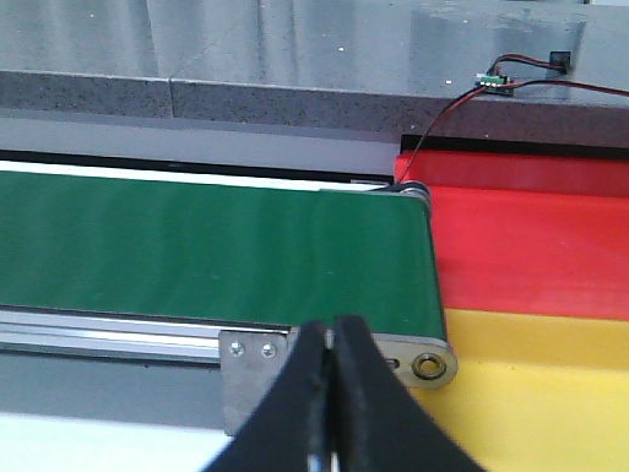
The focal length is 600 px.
(1) How big is the gap between the gripper tips and the red tray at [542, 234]? Measure in inches. A rough figure will do. Number only.
Solution: 17
